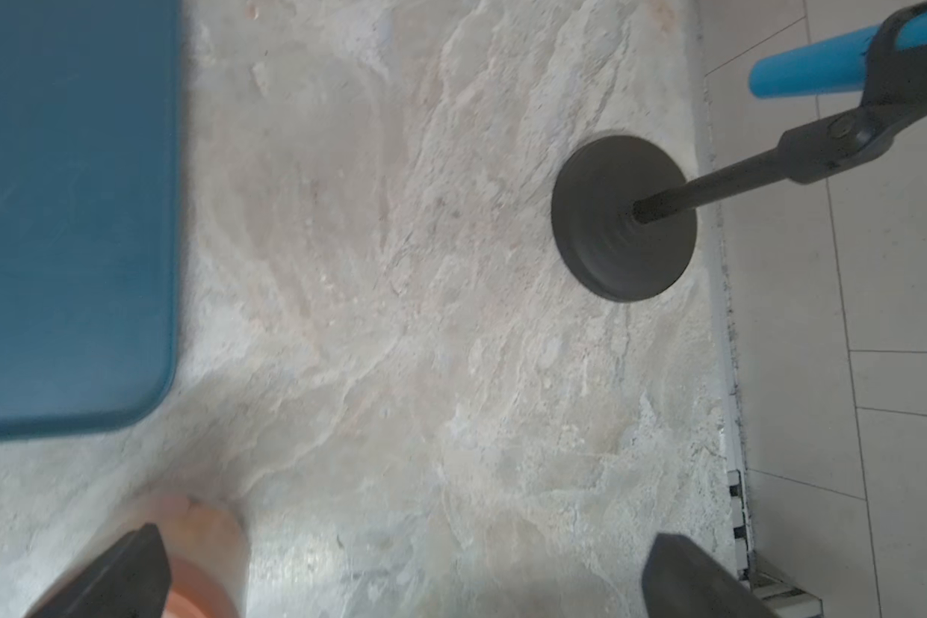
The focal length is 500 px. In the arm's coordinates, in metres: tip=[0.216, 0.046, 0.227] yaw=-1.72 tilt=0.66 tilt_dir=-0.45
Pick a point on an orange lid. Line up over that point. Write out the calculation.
Orange lid: pixel (204, 607)
Where the gripper would land: (322, 417)
Offset right in the image ≈ -0.051 m
Offset up in the image ≈ -0.057 m
Image right, in the arm's axes = (cos(yaw), sin(yaw)) = (cos(-1.72), sin(-1.72)) = (-0.149, -0.989)
Image up, in the arm's axes = (-sin(yaw), cos(yaw)) = (0.989, -0.149)
Move = offset right * image right + offset up * image up = -0.051 * (-0.149, -0.989) + (-0.057) * (0.989, -0.149) = (-0.049, 0.059) m
Goal = tip + move = (0.216, 0.046) + (-0.049, 0.059) = (0.167, 0.105) m
Length of the move = sqrt((-0.049)^2 + 0.059^2) = 0.077 m
Lined up to begin with (within 0.02 m)? 0.077 >= 0.02, so no
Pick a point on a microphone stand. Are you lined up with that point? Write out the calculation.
Microphone stand: pixel (623, 217)
Where the gripper would land: (322, 417)
Offset right in the image ≈ 0.207 m
Offset up in the image ≈ 0.128 m
Image right, in the arm's axes = (cos(yaw), sin(yaw)) = (cos(-1.72), sin(-1.72)) = (-0.149, -0.989)
Image up, in the arm's axes = (-sin(yaw), cos(yaw)) = (0.989, -0.149)
Move = offset right * image right + offset up * image up = 0.207 * (-0.149, -0.989) + 0.128 * (0.989, -0.149) = (0.096, -0.224) m
Goal = tip + move = (0.216, 0.046) + (0.096, -0.224) = (0.312, -0.178) m
Length of the move = sqrt(0.096^2 + (-0.224)^2) = 0.244 m
Lined up (within 0.02 m)? 0.244 >= 0.02, so no
